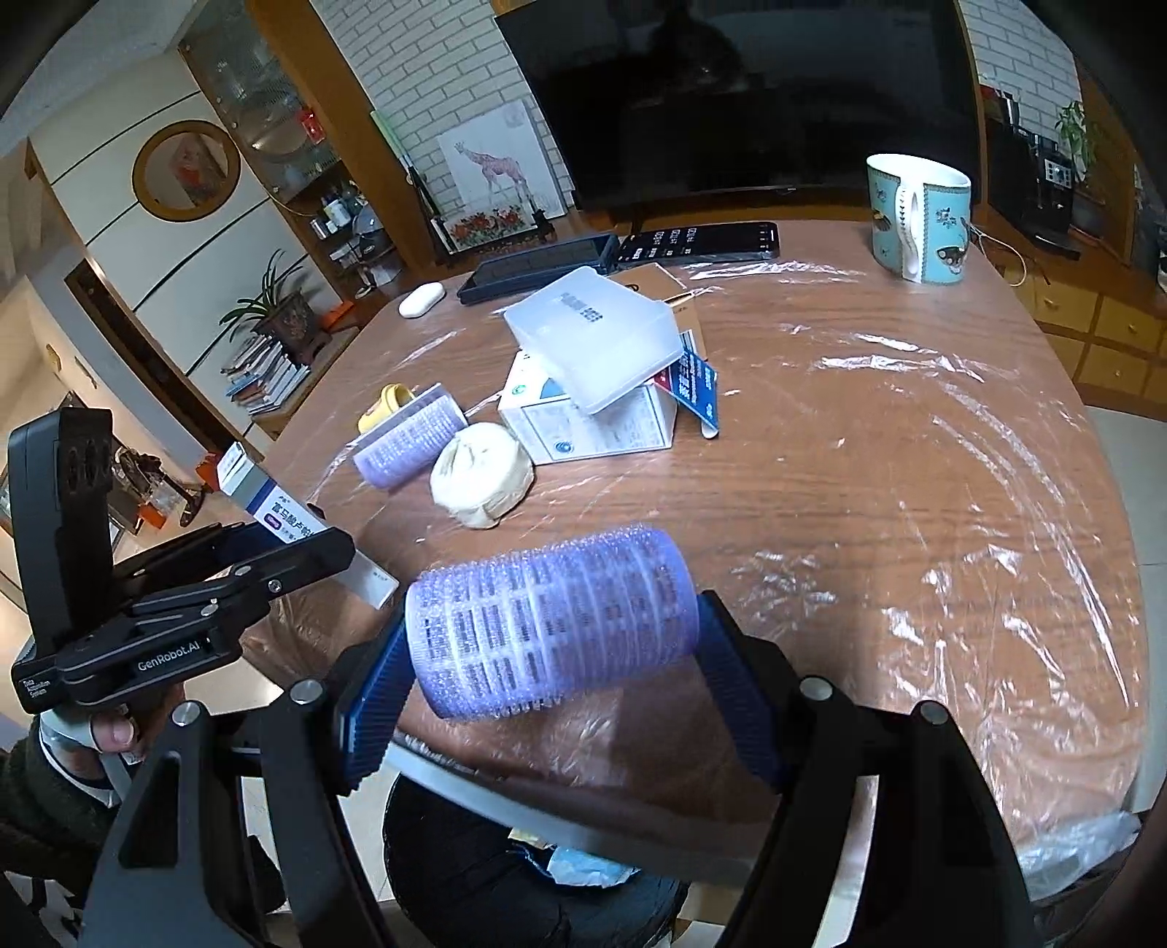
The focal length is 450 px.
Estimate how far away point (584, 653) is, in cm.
9.6
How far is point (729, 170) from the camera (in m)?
0.904
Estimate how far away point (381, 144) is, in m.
1.301
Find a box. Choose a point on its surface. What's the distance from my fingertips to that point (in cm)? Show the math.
Where the fingertips would meet: pixel (565, 614), depth ≈ 12.9 cm
Box: pixel (537, 409), depth ≈ 20.8 cm
Ahead = object depth - fingertip depth = 20.8 - 12.9 = 7.9 cm
Right of the fingertips ≈ -1.3 cm
Down from the fingertips ≈ -7.5 cm
Straight-line distance = sqrt(ahead^2 + right^2 + down^2) = sqrt(7.9^2 + (-1.3)^2 + (-7.5)^2) = 11.0 cm
